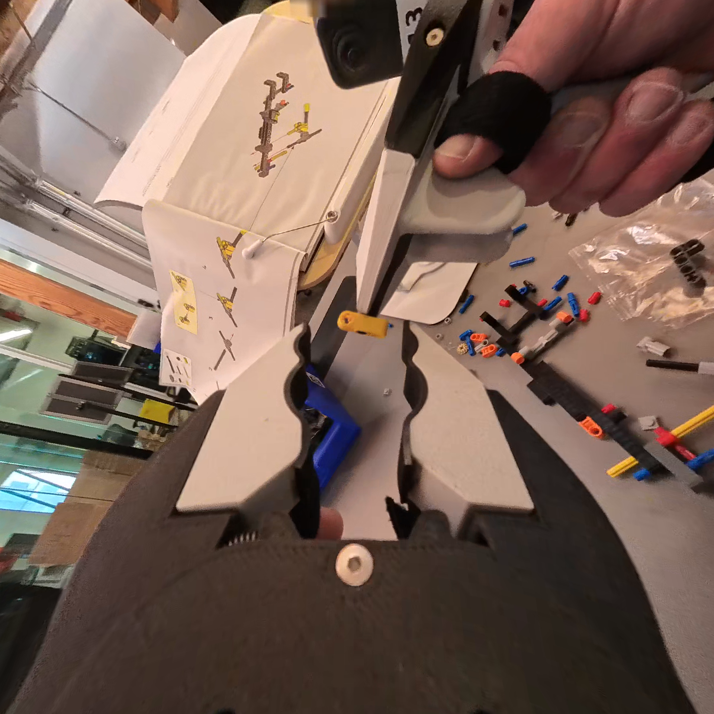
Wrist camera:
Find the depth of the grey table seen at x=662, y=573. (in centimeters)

About 16.5 cm

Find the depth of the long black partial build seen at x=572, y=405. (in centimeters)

About 22.1 cm

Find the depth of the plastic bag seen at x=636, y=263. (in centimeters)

About 23.4 cm

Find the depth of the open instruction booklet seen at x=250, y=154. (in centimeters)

About 32.6 cm

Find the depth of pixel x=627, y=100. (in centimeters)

About 10.6 cm

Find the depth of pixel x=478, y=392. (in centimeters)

About 9.1 cm

